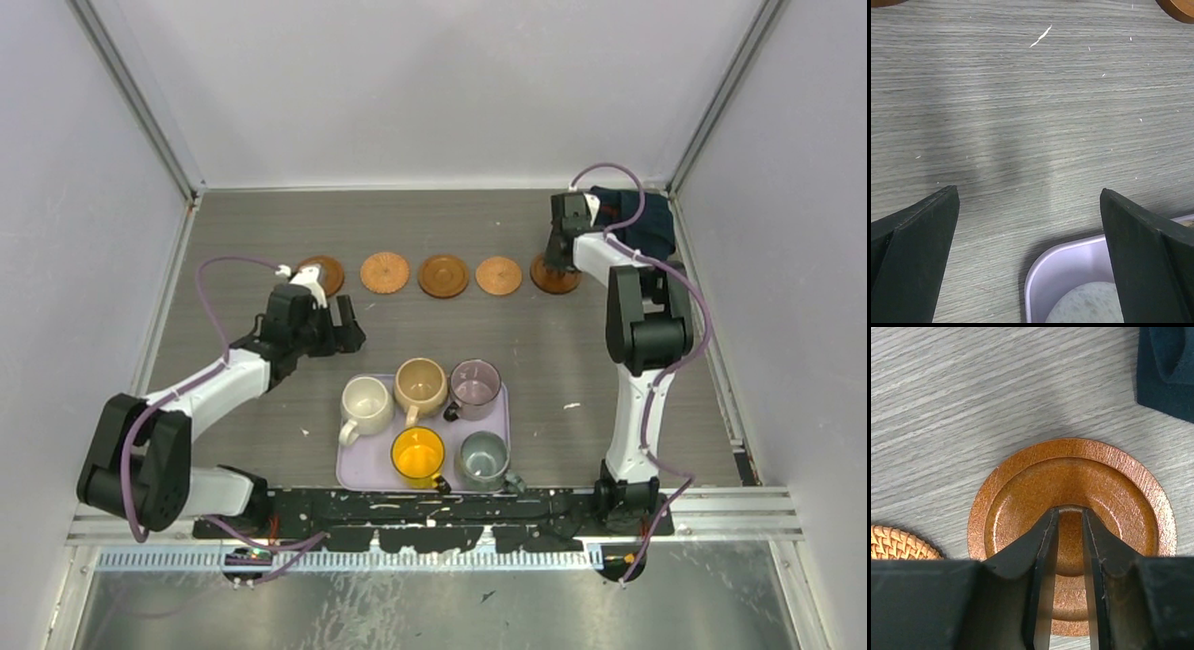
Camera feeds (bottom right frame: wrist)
Right now, the woven coaster near x=883, y=543 is 108 millimeters from the gripper tips.
